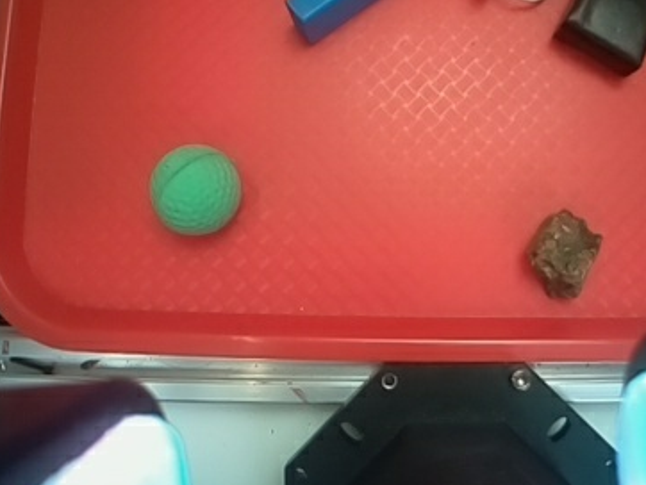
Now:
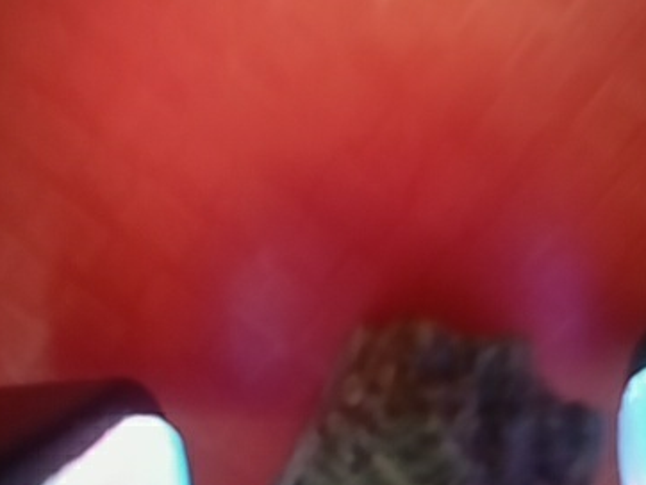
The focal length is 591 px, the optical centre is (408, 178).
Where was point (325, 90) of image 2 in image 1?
[542, 163]
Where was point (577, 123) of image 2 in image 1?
[597, 178]
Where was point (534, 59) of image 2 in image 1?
[589, 163]
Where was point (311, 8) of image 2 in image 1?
[541, 145]
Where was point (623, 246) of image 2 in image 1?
[607, 208]
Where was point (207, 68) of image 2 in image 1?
[517, 155]
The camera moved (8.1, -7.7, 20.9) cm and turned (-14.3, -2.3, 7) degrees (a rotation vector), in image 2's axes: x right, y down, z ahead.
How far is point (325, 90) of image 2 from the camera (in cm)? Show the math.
Match in image 1: (542, 163)
Lens distortion: small
Without the rotation = (542, 163) rotated by (14.3, 2.3, -7) degrees = (561, -8)
Parallax in x = 561 - 325 = 236 px
Pixels from centre = 561 - 408 = 153 px
Depth = (focal length * move right - pixels from centre * move ahead) / parallax = (591 * 8.1 - 153 * 20.9) / 236 = (4787.1 - 3197.7) / 236 = 1589.4 / 236 = 6.7 cm
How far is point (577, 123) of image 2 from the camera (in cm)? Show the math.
Match in image 1: (597, 178)
Lens distortion: small
Without the rotation = (597, 178) rotated by (14.3, 2.3, -7) degrees = (620, 0)
Parallax in y = 0 - 123 = -123 px
Pixels from centre = 0 - 178 = -178 px
Depth = (focal length * move down - pixels from centre * move ahead) / parallax = (591 * (-7.7) - (-178) * 20.9) / (-123) = (-4550.7 - (-3720.2)) / (-123) = -830.5 / (-123) = 6.8 cm
